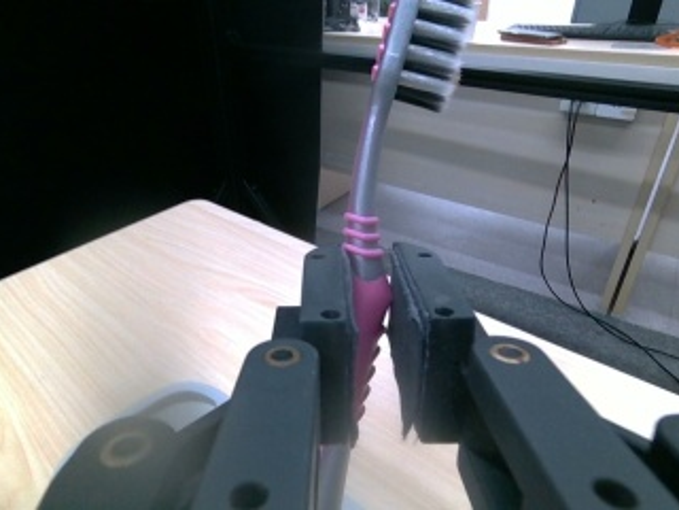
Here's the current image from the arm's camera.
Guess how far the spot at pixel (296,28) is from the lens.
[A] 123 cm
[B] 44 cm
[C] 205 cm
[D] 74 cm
A
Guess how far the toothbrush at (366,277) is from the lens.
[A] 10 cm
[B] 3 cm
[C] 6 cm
A
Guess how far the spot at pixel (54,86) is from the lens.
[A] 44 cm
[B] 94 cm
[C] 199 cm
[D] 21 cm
B
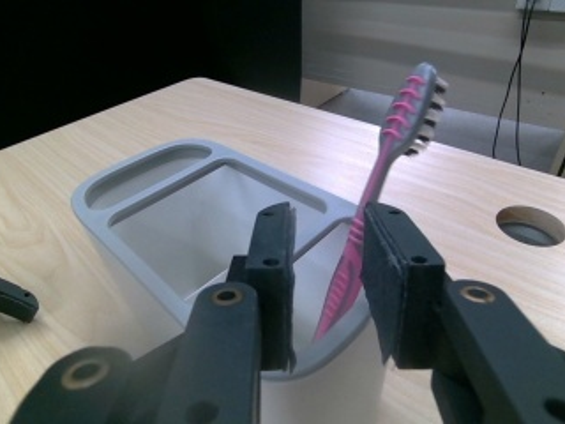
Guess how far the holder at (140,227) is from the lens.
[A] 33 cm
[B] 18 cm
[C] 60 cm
B
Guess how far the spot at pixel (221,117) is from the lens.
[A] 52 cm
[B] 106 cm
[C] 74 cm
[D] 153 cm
A
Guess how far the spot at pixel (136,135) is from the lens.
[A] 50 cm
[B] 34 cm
A
